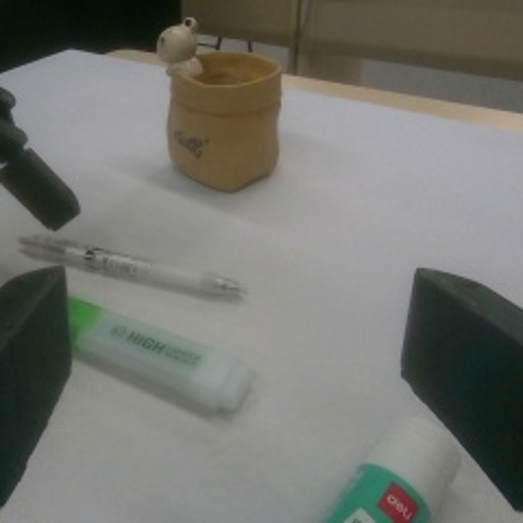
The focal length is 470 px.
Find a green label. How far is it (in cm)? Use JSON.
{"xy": [382, 500], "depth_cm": 14.3}
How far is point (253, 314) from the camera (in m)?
0.245
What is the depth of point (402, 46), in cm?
155.0
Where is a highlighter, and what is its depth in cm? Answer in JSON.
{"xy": [164, 360], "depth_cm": 20.8}
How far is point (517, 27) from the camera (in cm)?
132.8
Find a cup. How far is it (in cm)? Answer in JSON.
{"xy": [223, 110], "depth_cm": 30.0}
